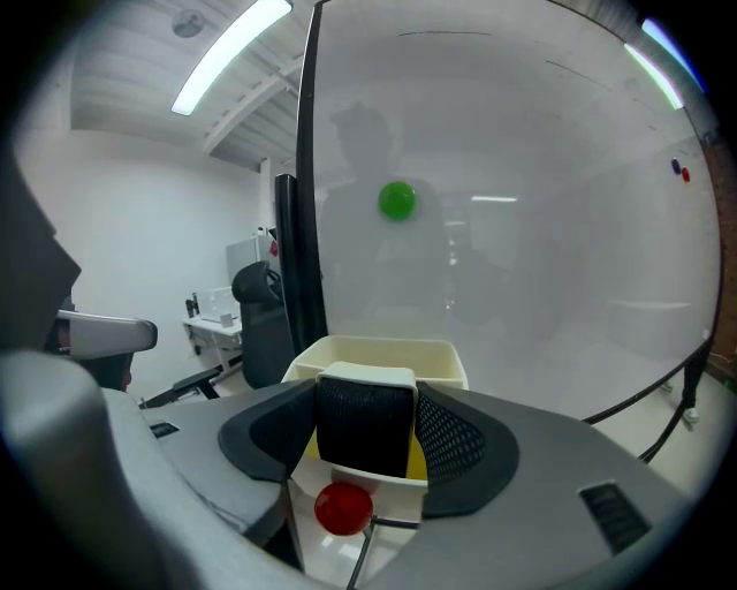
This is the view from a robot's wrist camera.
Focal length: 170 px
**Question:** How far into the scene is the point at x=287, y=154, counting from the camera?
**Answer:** roughly 2194mm

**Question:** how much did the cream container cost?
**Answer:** i can't tell its price from a photo.

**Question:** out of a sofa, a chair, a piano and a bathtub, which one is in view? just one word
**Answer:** chair

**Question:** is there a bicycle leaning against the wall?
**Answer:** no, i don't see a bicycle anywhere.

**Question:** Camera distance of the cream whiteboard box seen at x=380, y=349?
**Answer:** roughly 153mm

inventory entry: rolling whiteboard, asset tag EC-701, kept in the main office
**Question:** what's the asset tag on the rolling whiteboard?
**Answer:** EC-701

